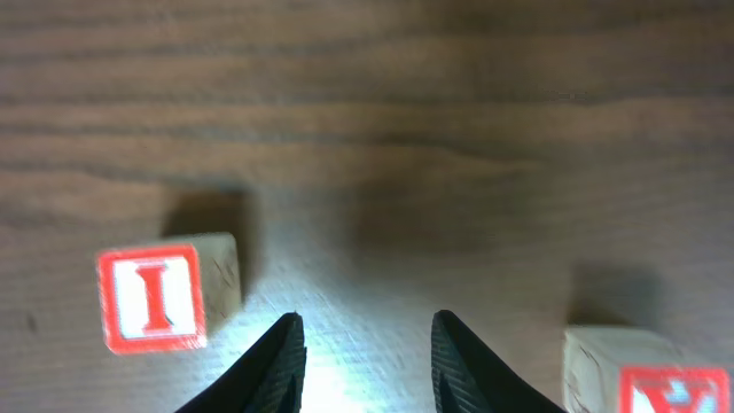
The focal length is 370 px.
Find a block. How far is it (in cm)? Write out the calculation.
Location: (169, 281)
Edges: (163, 240), (177, 349)
Span in the image = √((177 − 163)² + (349 − 240)²) = 110 px
Real span ≈ 3.2 cm
Distance from the camera = focal length × real span ÷ span in the image = 370 × 3.2 ÷ 110 = 10.8 cm
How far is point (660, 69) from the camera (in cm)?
13.1
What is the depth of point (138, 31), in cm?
13.7
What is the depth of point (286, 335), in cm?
8.1
